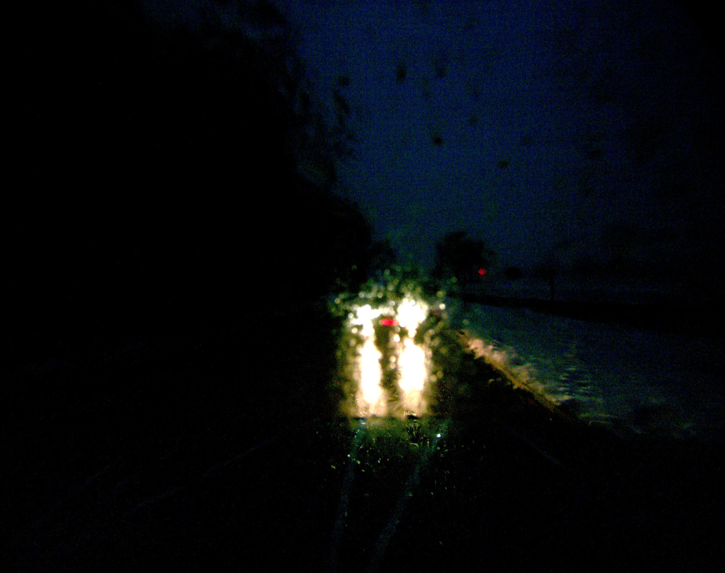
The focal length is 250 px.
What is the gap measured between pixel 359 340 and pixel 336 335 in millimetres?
1168

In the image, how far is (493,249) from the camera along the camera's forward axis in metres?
25.9

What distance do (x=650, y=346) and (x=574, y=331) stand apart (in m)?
1.56

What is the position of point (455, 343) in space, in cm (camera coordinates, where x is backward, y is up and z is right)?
(-694, -147, 249)

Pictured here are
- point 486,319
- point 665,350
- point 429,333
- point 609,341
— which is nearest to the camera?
point 665,350

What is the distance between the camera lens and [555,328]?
714cm

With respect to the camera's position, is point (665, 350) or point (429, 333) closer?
point (665, 350)

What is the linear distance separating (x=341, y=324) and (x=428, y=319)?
13.0 feet

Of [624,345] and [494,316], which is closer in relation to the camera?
[624,345]

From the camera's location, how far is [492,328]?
7.83 m

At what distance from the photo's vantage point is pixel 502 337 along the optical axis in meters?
6.58

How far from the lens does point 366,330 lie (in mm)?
8202

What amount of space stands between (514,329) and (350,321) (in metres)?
6.68

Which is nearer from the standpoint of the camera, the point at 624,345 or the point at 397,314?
the point at 624,345

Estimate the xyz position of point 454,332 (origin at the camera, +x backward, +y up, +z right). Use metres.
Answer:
(-7.92, -1.33, 2.82)

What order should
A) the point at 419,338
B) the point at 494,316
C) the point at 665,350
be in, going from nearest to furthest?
1. the point at 665,350
2. the point at 419,338
3. the point at 494,316

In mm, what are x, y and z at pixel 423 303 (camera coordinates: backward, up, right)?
(-19265, -1032, 4496)

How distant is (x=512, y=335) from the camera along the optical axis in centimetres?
662

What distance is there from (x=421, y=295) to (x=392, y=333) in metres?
22.0

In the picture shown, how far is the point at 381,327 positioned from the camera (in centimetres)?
777

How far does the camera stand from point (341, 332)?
9.06 m

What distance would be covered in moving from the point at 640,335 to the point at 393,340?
5.96 metres

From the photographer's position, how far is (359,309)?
1642 cm
